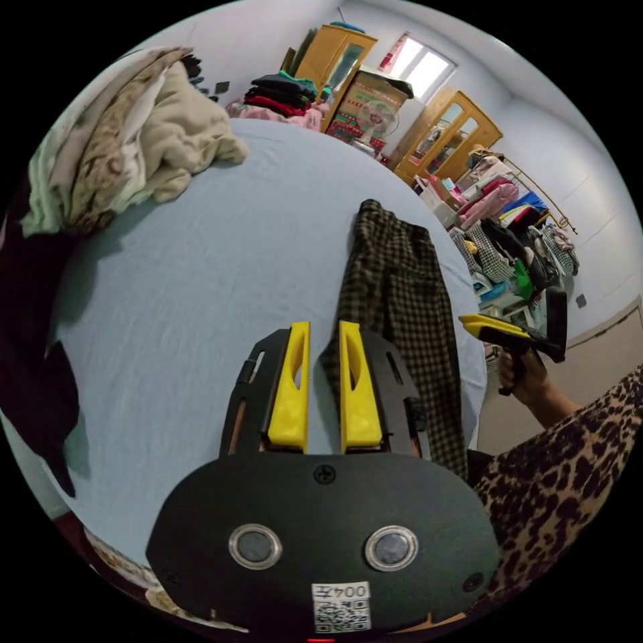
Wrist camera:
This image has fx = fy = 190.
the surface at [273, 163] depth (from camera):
40.6 centimeters
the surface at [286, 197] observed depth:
36.7 centimeters
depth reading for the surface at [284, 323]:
27.1 centimeters
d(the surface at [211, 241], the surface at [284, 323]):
19.5 centimeters
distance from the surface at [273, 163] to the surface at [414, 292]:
51.5 centimeters
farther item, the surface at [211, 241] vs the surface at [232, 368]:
The surface at [211, 241]
